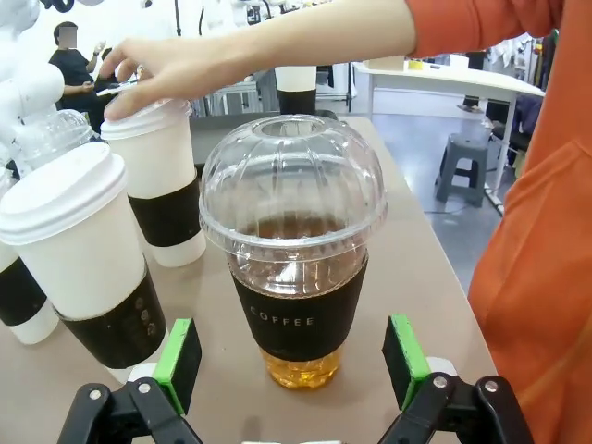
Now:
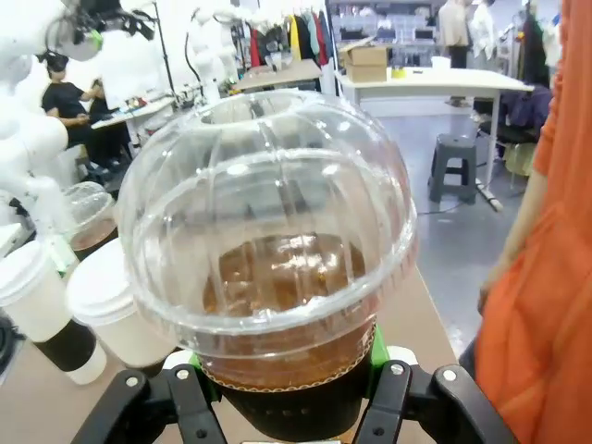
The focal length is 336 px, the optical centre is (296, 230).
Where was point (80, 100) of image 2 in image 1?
[87, 69]
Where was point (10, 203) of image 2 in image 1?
[7, 166]
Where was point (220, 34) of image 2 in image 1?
[237, 12]
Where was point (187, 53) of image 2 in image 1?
[201, 27]
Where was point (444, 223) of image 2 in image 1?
[449, 224]
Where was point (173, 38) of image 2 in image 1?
[188, 12]
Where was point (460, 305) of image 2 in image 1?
hidden
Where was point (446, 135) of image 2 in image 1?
[458, 135]
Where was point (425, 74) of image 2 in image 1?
[442, 70]
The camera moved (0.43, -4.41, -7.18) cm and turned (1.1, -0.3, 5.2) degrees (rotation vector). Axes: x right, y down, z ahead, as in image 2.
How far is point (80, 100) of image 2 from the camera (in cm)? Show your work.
Same point in image 1: (87, 69)
Lens distortion: too large to triangulate
Depth by eye ≈ 232.4 cm
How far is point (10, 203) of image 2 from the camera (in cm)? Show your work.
Same point in image 1: (7, 166)
Lens distortion: too large to triangulate
Depth by eye ≈ 203.4 cm
